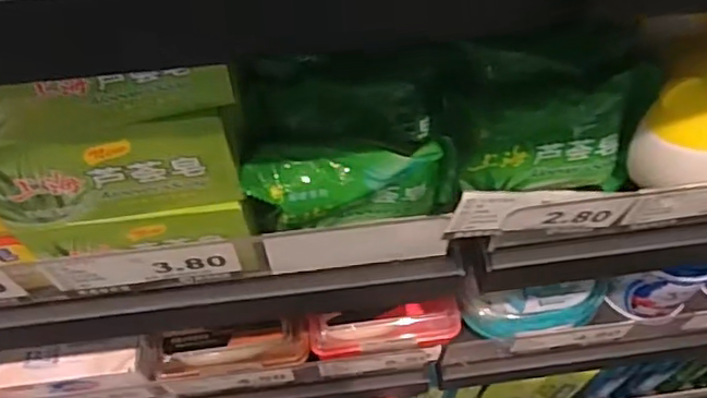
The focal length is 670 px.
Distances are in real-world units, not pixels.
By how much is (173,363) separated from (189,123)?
29.8 centimetres

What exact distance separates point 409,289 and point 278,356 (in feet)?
0.35

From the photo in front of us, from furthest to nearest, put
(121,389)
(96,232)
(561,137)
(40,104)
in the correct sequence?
(121,389)
(561,137)
(96,232)
(40,104)

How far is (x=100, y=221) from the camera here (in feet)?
0.95

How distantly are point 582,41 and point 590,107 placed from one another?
0.157 ft

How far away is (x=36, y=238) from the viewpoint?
294mm

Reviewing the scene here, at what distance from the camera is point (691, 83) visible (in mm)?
304

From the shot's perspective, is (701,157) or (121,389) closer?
(701,157)

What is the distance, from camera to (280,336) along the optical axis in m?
0.49

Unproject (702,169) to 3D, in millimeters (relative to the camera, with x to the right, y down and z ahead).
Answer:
(167, -14, 317)

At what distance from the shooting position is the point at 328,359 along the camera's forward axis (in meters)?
0.51

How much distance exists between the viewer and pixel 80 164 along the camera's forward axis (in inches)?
9.92

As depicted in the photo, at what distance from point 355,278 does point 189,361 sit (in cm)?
19.6

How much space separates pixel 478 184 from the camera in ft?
1.12

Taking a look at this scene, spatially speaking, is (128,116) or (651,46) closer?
(128,116)

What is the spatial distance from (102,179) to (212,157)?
0.04 meters

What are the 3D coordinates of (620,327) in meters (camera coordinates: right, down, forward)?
(0.205, 0.099, 0.509)

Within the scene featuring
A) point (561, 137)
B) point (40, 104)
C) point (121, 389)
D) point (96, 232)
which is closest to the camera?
point (40, 104)

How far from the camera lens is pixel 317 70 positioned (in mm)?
337

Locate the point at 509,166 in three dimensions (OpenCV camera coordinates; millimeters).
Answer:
(79, -16, 335)

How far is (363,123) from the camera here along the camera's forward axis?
336mm

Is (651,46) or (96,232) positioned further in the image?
(651,46)

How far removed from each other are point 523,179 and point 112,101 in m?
0.21
